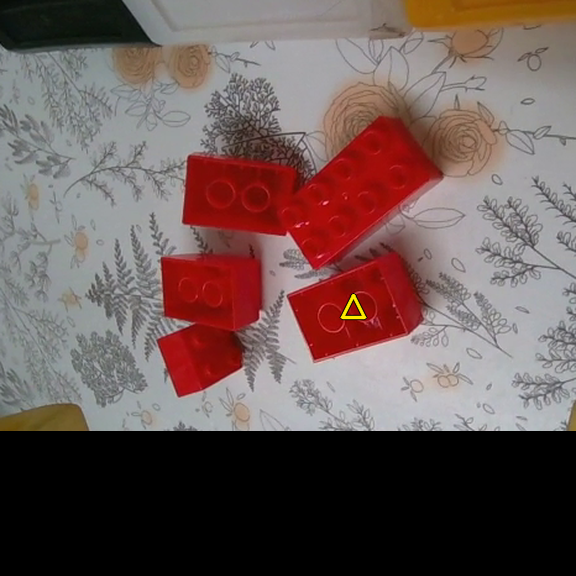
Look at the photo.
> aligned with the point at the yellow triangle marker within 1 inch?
No
